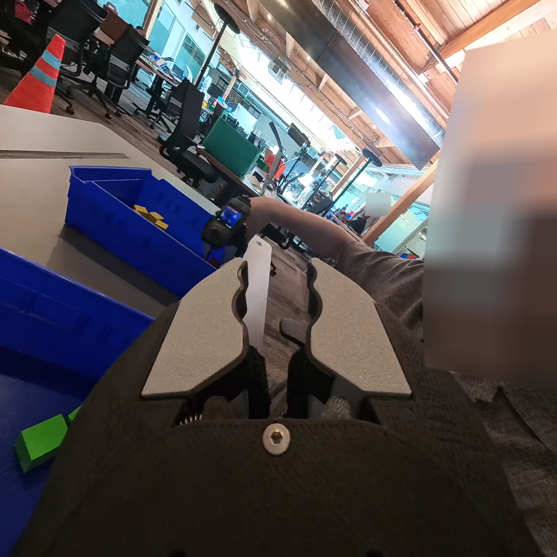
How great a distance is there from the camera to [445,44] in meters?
3.10

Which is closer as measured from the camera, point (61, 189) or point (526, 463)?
point (526, 463)

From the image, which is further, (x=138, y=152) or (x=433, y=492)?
(x=138, y=152)

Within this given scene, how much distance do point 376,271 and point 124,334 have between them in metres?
0.40

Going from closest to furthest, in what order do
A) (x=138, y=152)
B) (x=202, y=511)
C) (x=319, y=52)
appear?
(x=202, y=511)
(x=138, y=152)
(x=319, y=52)

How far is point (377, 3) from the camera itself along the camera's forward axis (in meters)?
3.06

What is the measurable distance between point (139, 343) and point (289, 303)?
7.964ft

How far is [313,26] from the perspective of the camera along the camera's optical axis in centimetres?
337.1

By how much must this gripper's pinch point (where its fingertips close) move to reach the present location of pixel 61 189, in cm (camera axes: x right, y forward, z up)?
(-42.1, 31.2, 16.3)

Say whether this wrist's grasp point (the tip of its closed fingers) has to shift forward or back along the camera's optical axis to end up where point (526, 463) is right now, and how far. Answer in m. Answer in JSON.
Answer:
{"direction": "forward", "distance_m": 0.054}

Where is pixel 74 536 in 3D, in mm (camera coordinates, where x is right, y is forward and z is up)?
(-33, 38, -42)

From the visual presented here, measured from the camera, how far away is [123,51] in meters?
2.77

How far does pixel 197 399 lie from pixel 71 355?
274mm

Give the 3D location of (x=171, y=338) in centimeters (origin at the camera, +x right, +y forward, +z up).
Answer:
(-3.5, 7.8, -2.0)

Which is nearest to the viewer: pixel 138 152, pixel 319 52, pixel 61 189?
pixel 61 189

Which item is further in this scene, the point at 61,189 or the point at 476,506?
the point at 61,189

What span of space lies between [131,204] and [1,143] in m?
0.23

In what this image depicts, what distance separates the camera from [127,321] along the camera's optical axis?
0.24m

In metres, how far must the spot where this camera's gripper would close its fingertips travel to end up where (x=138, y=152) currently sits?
0.98

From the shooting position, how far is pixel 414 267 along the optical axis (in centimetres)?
40.6

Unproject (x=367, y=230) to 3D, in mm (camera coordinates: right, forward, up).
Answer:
(1766, 4611, 953)

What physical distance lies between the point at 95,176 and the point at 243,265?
1.459 feet

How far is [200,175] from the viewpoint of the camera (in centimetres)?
231.0

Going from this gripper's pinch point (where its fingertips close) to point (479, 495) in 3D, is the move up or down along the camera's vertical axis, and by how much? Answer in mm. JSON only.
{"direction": "down", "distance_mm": 51}

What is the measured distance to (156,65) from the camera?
4.47m

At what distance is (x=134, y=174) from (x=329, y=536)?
61.4 centimetres

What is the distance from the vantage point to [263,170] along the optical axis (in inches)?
153.52
